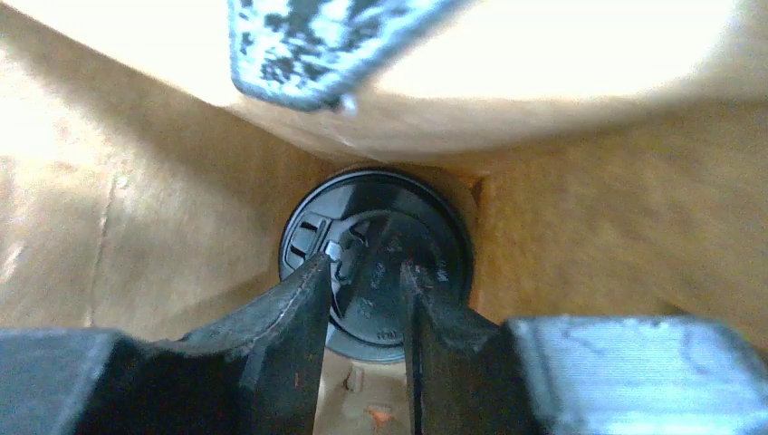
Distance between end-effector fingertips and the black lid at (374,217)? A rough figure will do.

about 3 centimeters

